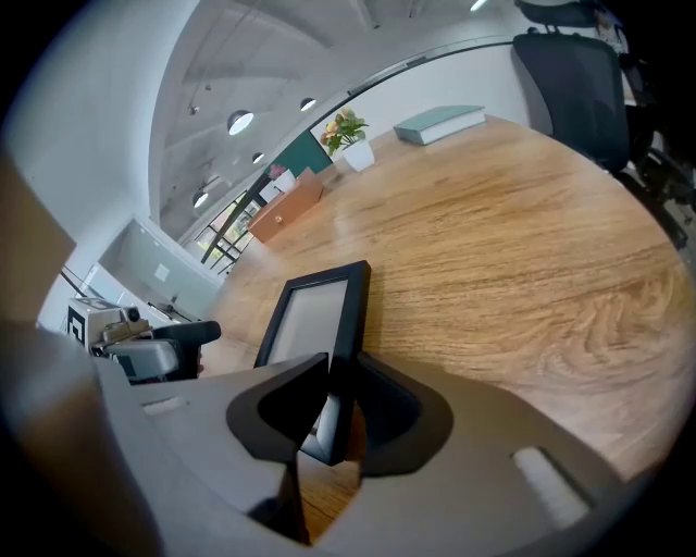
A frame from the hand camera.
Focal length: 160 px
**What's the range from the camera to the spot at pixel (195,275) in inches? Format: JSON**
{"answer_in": 86.8}

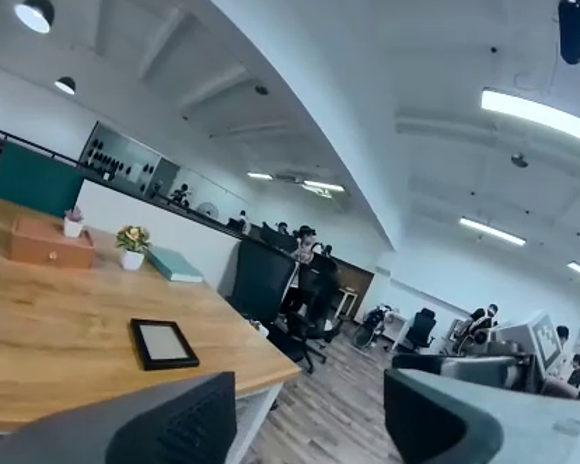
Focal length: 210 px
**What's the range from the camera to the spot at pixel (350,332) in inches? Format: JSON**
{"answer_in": 144.9}

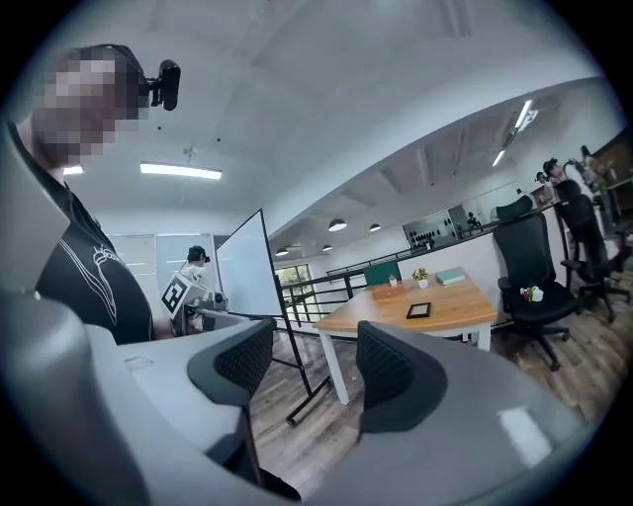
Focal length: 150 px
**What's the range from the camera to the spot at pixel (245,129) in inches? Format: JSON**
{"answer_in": 80.7}

